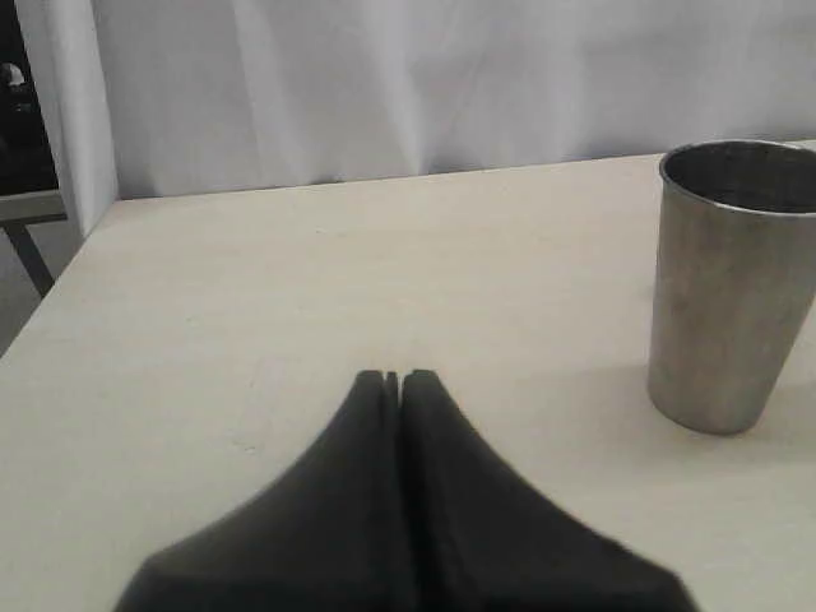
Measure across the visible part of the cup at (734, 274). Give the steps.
True size ~ 16.0 cm
Endpoints: (726, 434), (742, 141)
Size in the image = sqrt((742 - 726)**2 + (434 - 141)**2) = 293 px
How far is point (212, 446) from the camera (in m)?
0.372
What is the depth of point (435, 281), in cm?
50.8
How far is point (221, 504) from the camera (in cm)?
33.6
